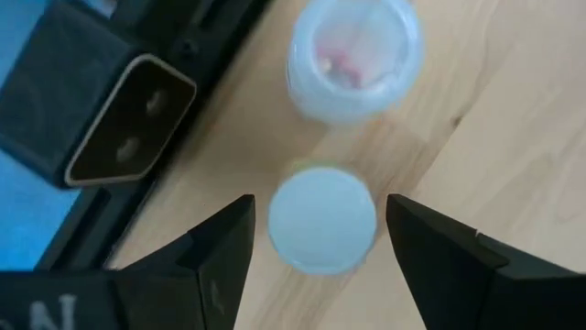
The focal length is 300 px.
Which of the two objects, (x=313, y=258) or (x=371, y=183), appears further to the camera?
(x=371, y=183)

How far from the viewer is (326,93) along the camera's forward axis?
7.5cm

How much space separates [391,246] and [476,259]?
0.077 m

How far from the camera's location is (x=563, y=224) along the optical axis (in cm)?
13.7

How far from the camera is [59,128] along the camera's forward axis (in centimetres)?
7.8

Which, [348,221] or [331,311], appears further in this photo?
[331,311]

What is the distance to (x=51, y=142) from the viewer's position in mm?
78

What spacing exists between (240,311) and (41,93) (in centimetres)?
11.7

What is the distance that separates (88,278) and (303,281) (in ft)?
0.384

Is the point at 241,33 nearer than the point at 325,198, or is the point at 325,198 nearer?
the point at 325,198

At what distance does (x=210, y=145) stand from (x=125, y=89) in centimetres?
5.5

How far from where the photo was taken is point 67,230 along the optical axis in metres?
0.131

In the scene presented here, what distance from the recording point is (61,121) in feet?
0.254

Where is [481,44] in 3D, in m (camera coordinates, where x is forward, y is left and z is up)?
(0.131, -0.086, 0.053)

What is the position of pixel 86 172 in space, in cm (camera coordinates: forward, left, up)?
(8.6, 6.0, -0.3)

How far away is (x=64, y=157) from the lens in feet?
0.259

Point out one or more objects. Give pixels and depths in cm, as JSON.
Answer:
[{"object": "bottle", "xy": [322, 220], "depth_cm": 7.4}]

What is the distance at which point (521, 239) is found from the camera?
137 millimetres
